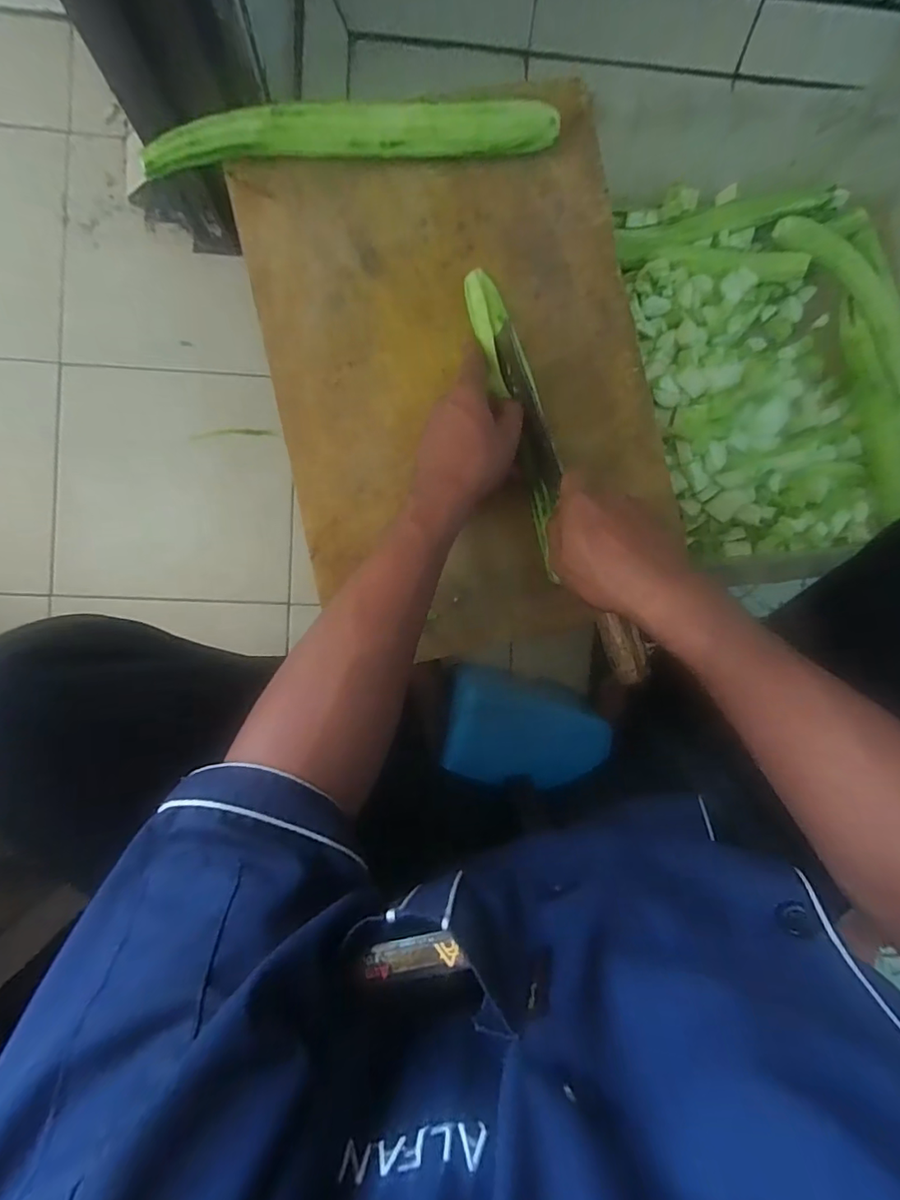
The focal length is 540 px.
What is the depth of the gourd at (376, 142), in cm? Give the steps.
Edge pixels: (141, 152), (559, 126)
Actual span ≈ 35.6 cm
Span in the image = √((559 − 141)² + (152 − 126)²) = 419 px
Depth = focal length × actual span / span in the image = 540 × 35.6 / 419 = 45.9 cm
